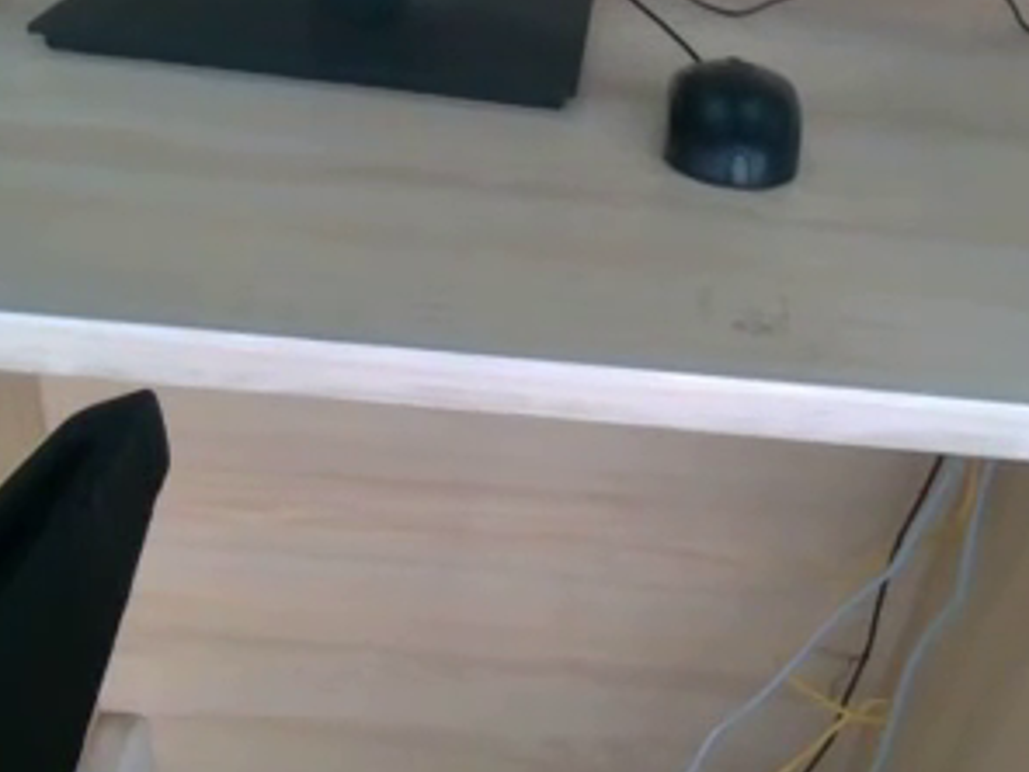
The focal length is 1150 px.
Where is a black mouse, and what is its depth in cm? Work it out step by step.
Pixel: (735, 106)
Opposite edges: (668, 117), (799, 130)
Apparent size = sqrt((799 - 668)**2 + (130 - 117)**2) = 132 px
Real size ~ 4.9 cm
Depth = focal length * real size / apparent size = 1150 * 4.9 / 132 = 42.7 cm
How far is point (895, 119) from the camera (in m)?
0.488
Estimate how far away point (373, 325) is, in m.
0.331
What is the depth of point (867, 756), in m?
1.032
